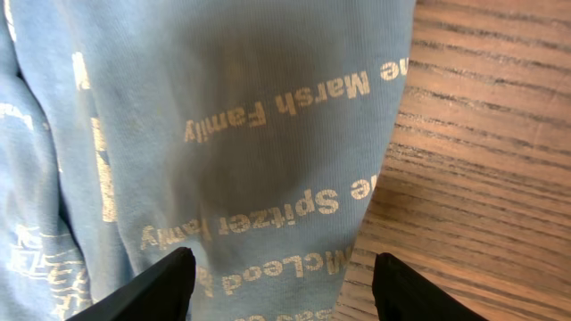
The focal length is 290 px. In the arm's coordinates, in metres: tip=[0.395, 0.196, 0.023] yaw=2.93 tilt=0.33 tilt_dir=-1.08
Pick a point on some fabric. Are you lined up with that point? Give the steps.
Fabric: pixel (199, 111)
Going straight down, the gripper lands at: (288, 252)
Error right in the image ≈ -0.032 m
Error up in the image ≈ 0.049 m
Image right, in the arm's axes = (cos(yaw), sin(yaw)) = (cos(2.93), sin(2.93)) = (-0.978, 0.210)
Image up, in the arm's axes = (-sin(yaw), cos(yaw)) = (-0.210, -0.978)
Move = error right · image right + error up · image up = -0.032 · (-0.978, 0.210) + 0.049 · (-0.210, -0.978) = (0.021, -0.055) m
Goal = tip + move = (0.395, 0.196) + (0.021, -0.055) = (0.416, 0.141) m
Length of the move = √(0.021² + (-0.055)²) = 0.059 m
Lined up (within 0.02 m)? 0.059 ≥ 0.02, so no
